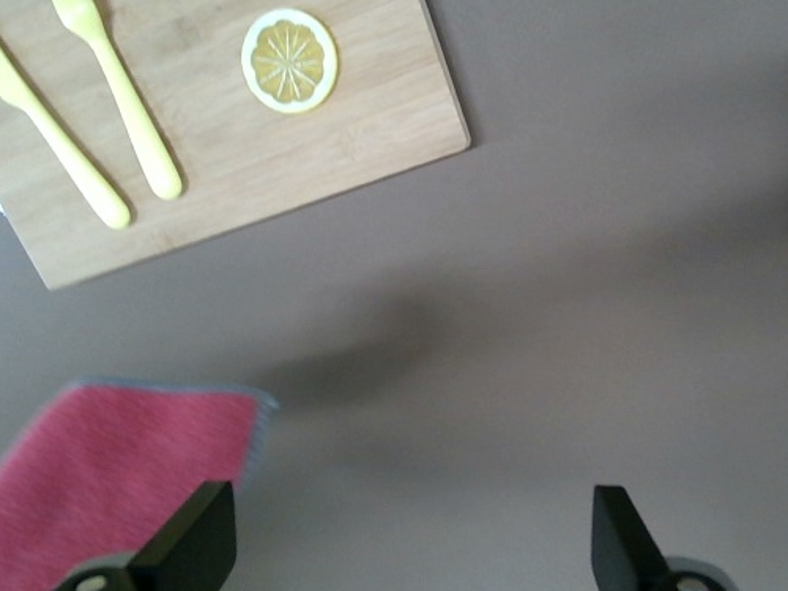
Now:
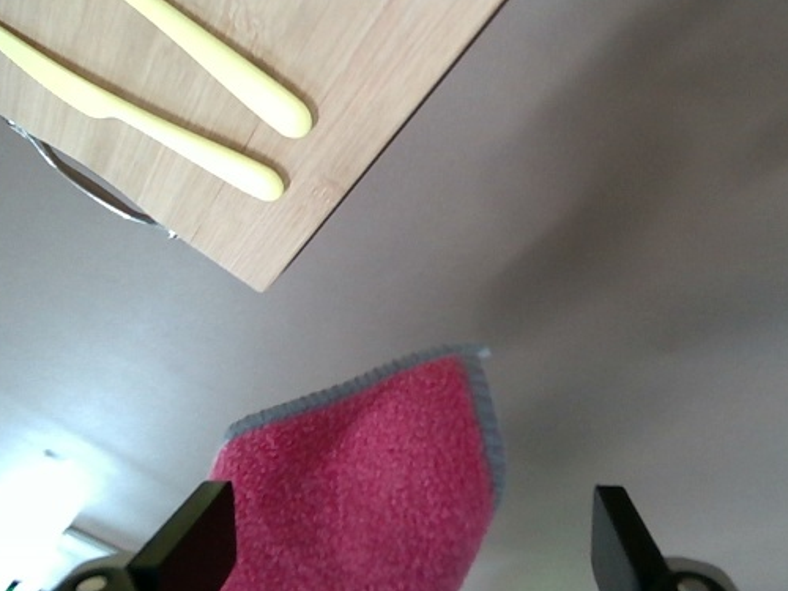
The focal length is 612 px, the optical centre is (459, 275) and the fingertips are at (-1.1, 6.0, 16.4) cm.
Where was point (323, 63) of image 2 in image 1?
[209, 165]
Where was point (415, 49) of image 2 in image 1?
[274, 190]
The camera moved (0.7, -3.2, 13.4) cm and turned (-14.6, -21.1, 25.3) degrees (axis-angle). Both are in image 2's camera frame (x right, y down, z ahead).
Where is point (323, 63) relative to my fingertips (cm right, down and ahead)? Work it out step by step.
In image 1: (209, 165)
Lens distortion: small
With the camera's turn undone = (209, 165) rotated by (14.6, 21.1, -25.3) degrees = (379, 84)
Shift in x = 379 - 323 = 56 px
Pixels from centre = 379 - 459 = -80 px
Depth = (focal length · move right - pixels from centre · move ahead) / shift = (612 · 0.7 - (-80) · 13.4) / 56 = (428.4 - (-1072)) / 56 = 1500.4 / 56 = 26.8 cm
Right of the camera = (x - centre x) · depth / focal length = (323 - 459) · 26.8 / 612 = -6.0 cm
Down from the camera = (y - centre y) · depth / focal length = (63 - 275) · 26.8 / 612 = -9.3 cm
From the fingertips = (right, down, depth) - fingertips = (-6.0, -9.3, 26.8) - (-1.1, 6.0, 16.4) = (-4.9, -15.3, 10.4) cm
Between the fingers? no
